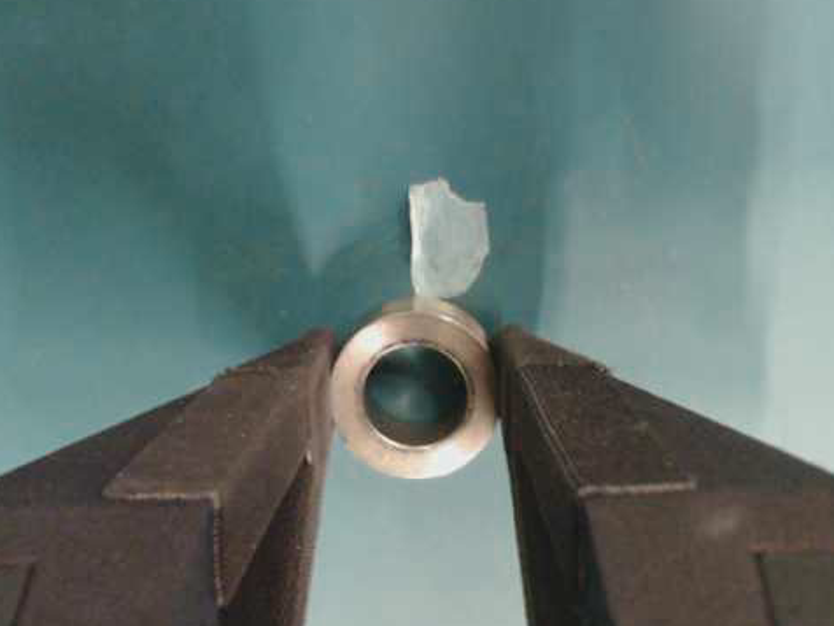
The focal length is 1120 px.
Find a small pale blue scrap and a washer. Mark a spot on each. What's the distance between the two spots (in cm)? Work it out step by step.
Small pale blue scrap: pixel (445, 237), depth ≈ 16.6 cm
Washer: pixel (416, 390), depth ≈ 17.8 cm
Gap across the image ≈ 2.4 cm
Depth gap = 17.8 - 16.6 = 1.2 cm
Distance = sqrt(gap across the image^2 + depth gap^2) = sqrt(2.4^2 + 1.2^2) = 2.7 cm
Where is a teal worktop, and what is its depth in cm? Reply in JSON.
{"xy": [817, 153], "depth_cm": 16.4}
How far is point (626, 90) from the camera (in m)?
0.162
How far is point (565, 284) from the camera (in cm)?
16.8
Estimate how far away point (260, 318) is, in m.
0.168
